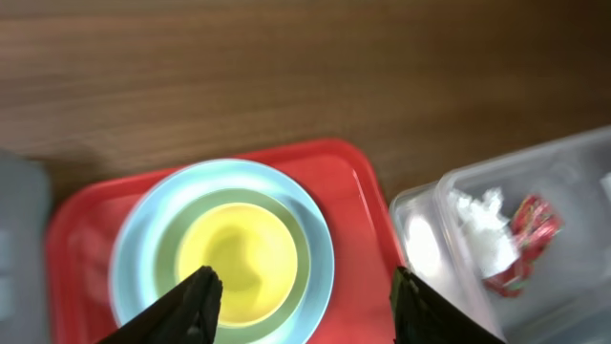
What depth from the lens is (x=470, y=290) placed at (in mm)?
232

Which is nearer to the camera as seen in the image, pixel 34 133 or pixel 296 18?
pixel 34 133

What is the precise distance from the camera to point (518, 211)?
361 mm

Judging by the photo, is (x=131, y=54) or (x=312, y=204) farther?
(x=131, y=54)

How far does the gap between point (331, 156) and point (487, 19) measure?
1.171ft

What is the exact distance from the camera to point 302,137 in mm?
341

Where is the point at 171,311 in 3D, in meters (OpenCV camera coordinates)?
(-0.029, 0.030, 0.066)

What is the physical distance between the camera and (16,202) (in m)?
0.228

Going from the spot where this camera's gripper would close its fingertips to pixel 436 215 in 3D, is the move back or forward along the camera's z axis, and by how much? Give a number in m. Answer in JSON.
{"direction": "forward", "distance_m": 0.156}

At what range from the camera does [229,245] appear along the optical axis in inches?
11.06

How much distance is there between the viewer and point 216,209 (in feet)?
0.921

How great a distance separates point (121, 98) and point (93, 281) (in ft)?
0.563

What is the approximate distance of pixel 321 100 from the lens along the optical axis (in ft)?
1.180

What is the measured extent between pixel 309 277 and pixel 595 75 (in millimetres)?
565

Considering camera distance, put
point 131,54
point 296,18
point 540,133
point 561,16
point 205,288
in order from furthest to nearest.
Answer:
1. point 561,16
2. point 540,133
3. point 296,18
4. point 131,54
5. point 205,288

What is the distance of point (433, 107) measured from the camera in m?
0.398

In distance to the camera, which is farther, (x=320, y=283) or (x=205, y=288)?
(x=320, y=283)

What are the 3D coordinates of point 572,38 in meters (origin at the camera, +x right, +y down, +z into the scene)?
(0.440, -0.221, 0.506)

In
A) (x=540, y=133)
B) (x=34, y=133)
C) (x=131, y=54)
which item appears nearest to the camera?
(x=34, y=133)

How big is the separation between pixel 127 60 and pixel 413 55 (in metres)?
0.346

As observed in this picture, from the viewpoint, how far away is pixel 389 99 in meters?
0.384

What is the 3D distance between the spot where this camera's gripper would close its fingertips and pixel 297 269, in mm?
195

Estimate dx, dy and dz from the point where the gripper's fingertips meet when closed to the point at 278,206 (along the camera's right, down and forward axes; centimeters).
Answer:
(-2.5, -0.2, 19.5)

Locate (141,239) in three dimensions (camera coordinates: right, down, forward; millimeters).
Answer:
(-140, 57, 264)

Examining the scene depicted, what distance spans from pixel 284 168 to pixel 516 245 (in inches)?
10.71

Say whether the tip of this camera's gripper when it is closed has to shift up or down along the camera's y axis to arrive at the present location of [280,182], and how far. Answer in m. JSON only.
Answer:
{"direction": "up", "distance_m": 0.024}

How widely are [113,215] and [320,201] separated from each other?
0.632 ft
